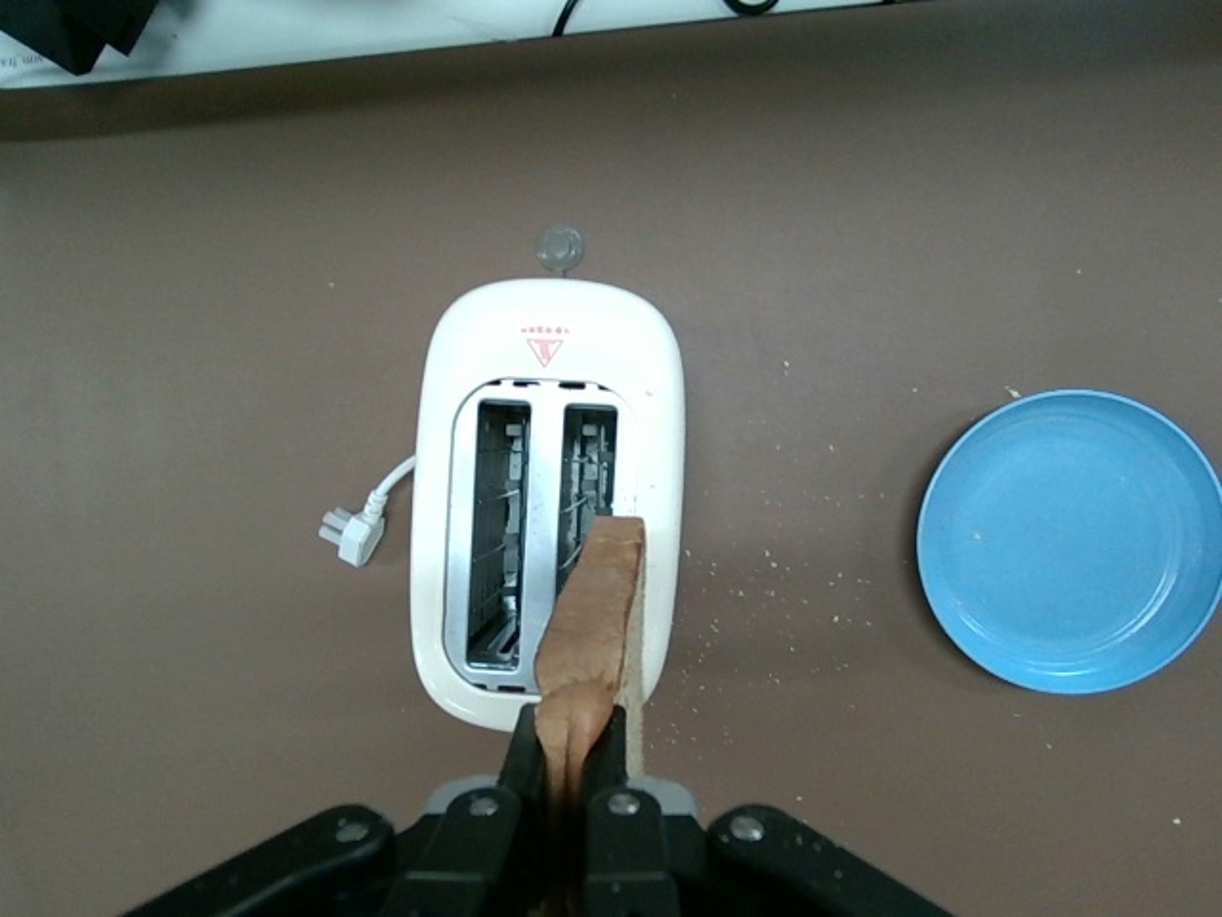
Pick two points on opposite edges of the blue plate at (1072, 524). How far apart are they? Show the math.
True size: about 19.8 cm
Opposite edges: (1069, 390), (1069, 692)
Size in the image = 692 - 390 = 302 px
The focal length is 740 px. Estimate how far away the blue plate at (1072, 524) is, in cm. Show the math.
Distance = focal length * true size / size in the image = 740 * 19.8 / 302 = 48.5 cm
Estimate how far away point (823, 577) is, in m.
0.51
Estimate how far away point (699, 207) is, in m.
0.51
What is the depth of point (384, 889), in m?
0.10
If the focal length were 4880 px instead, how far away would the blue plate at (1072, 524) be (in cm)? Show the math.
Distance = focal length * true size / size in the image = 4880 * 19.8 / 302 = 319.9 cm
